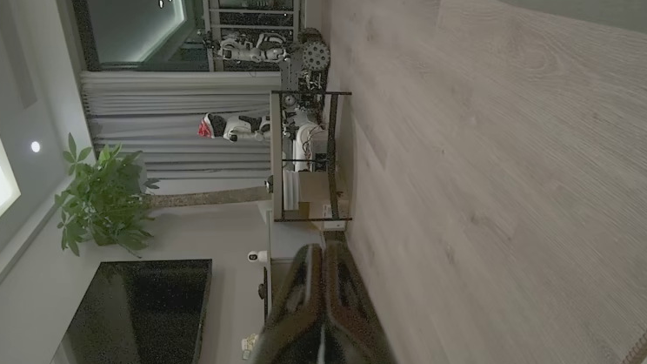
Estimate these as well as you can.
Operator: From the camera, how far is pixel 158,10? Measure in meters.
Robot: 3.765
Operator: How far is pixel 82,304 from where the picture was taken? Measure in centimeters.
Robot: 270.2
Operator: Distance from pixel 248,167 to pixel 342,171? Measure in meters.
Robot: 1.492
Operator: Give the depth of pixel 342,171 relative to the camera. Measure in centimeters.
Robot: 290.4
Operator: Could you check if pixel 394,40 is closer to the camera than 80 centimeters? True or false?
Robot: false
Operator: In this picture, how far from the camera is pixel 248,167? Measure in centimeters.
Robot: 413.5
